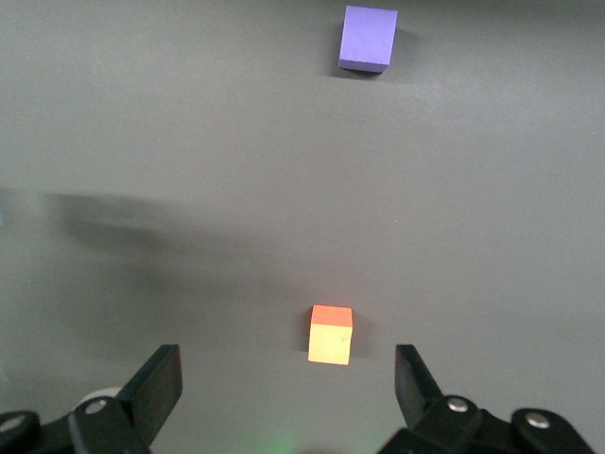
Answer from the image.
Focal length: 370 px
Printing this photo line by line beginning at the top, would the purple block near (369, 32) start printing later than the orange block near (331, 322)?
No.
Reading the photo as a north-up map, which of the purple block near (369, 32) or the orange block near (331, 322) would you reach first when walking in from its northern edge?
The purple block.
